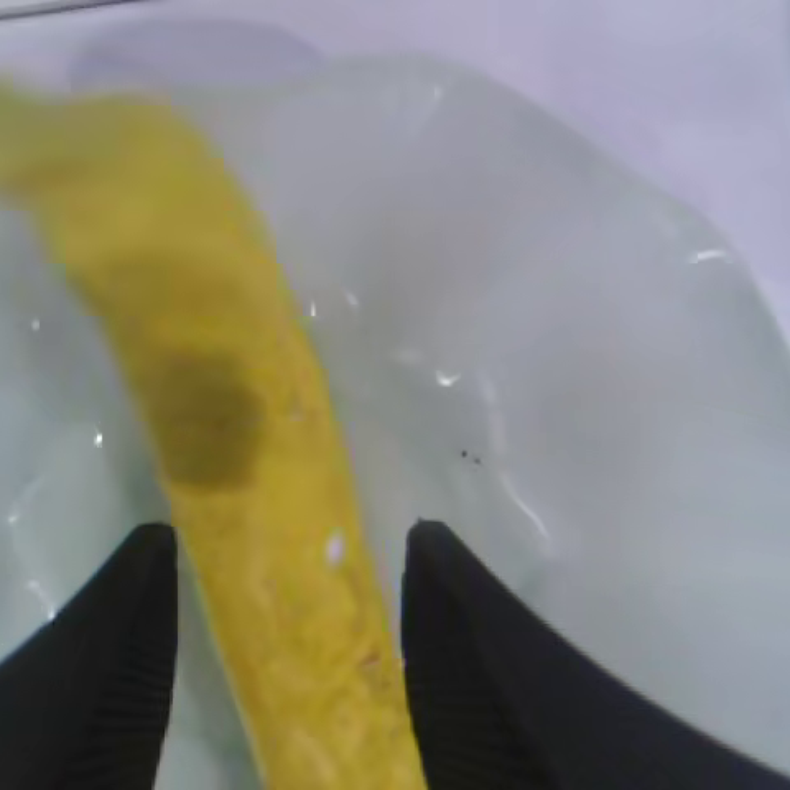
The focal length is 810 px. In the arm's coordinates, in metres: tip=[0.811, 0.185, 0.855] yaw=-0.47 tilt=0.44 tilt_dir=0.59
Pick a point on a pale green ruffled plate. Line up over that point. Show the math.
Pale green ruffled plate: at (540, 329)
Where the gripper would land: (245, 532)
Gap right in the picture: about 0.082 m
Gap up in the picture: about 0.043 m
Picture right, in the arm's axes = (cos(yaw), sin(yaw)) = (cos(-0.47), sin(-0.47)) = (0.892, -0.453)
Picture up, in the arm's axes = (-sin(yaw), cos(yaw)) = (0.453, 0.892)
Move = gap right * picture right + gap up * picture up = 0.082 * (0.892, -0.453) + 0.043 * (0.453, 0.892) = (0.093, 0.001) m
New position = tip + move = (0.811, 0.185) + (0.093, 0.001) = (0.904, 0.186) m
Length of the move = sqrt(0.093^2 + 0.001^2) = 0.093 m
Lined up to begin with (within 0.02 m)? 0.093 >= 0.02, so no
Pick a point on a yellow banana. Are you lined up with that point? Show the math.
Yellow banana: at (244, 461)
Where the gripper would land: (245, 532)
Gap right in the picture: about -0.001 m
Gap up in the picture: about 0.014 m
Picture right, in the arm's axes = (cos(yaw), sin(yaw)) = (cos(-0.47), sin(-0.47)) = (0.892, -0.453)
Picture up, in the arm's axes = (-sin(yaw), cos(yaw)) = (0.453, 0.892)
Move = gap right * picture right + gap up * picture up = -0.001 * (0.892, -0.453) + 0.014 * (0.453, 0.892) = (0.005, 0.013) m
New position = tip + move = (0.811, 0.185) + (0.005, 0.013) = (0.816, 0.198) m
Length of the move = sqrt(0.005^2 + 0.013^2) = 0.014 m
Lined up (within 0.02 m)? 0.014 < 0.02, so yes
